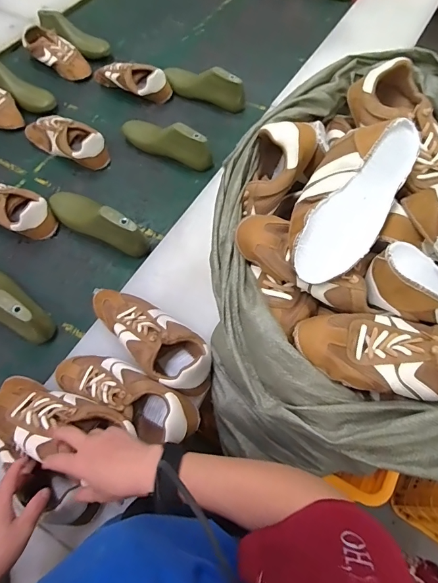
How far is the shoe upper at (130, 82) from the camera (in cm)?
107.5
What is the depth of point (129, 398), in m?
0.545
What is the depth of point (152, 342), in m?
0.594
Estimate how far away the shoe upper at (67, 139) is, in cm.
95.7
